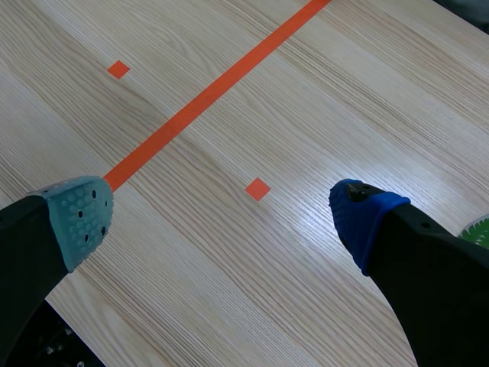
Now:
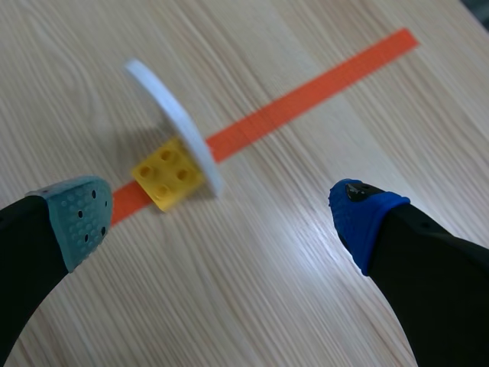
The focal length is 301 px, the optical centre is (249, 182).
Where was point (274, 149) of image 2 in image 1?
[290, 48]
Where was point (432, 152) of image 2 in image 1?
[375, 33]
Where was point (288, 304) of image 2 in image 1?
[325, 118]
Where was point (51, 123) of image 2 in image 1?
[164, 59]
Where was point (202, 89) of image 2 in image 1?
[240, 27]
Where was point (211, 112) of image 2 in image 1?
[249, 37]
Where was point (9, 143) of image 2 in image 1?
[145, 73]
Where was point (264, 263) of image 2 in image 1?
[305, 102]
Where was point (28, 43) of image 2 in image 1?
[134, 23]
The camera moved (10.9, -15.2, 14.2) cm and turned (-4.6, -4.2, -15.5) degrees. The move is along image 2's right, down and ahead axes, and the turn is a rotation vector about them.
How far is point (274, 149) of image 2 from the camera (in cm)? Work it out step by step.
Match in image 1: (290, 48)
Lens distortion: small
Corrected for the turn = (290, 48) rotated by (4.6, 4.2, 15.5) degrees = (354, 36)
Shift in y = 36 - 149 = -113 px
Pixels from centre = 36 - 182 = -146 px
Depth = (focal length * move down - pixels from centre * move ahead) / shift = (301 * (-15.2) - (-146) * 14.2) / (-113) = (-4575.2 - (-2073.2)) / (-113) = -2502 / (-113) = 22.1 cm
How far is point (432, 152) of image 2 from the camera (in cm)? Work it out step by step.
Match in image 1: (375, 33)
Lens distortion: small
Corrected for the turn = (375, 33) rotated by (4.6, 4.2, 15.5) degrees = (450, 41)
Shift in y = 41 - 152 = -111 px
Pixels from centre = 41 - 182 = -141 px
Depth = (focal length * move down - pixels from centre * move ahead) / shift = (301 * (-15.2) - (-141) * 14.2) / (-111) = (-4575.2 - (-2002.2)) / (-111) = -2573 / (-111) = 23.2 cm
